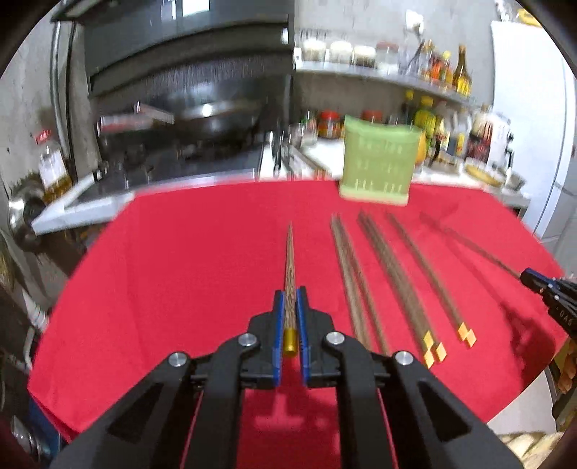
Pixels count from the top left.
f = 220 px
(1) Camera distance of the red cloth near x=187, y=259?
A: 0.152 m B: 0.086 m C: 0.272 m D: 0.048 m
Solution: C
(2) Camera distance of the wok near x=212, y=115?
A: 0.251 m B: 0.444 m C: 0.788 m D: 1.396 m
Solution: B
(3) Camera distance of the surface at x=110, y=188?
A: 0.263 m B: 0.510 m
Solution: B
